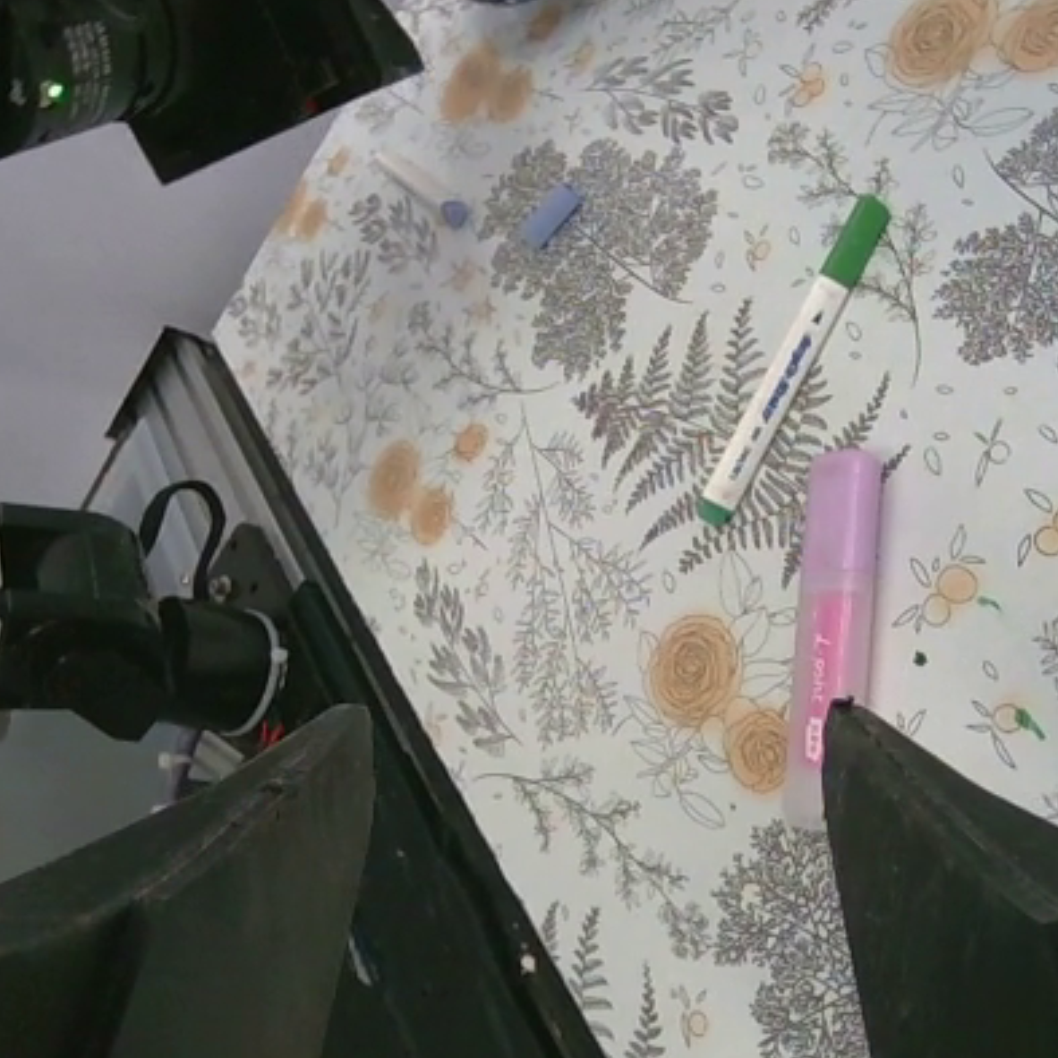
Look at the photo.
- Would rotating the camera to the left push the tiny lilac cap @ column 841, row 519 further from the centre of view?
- yes
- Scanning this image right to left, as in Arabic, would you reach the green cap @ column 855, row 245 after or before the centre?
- before
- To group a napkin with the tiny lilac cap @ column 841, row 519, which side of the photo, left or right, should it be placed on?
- right
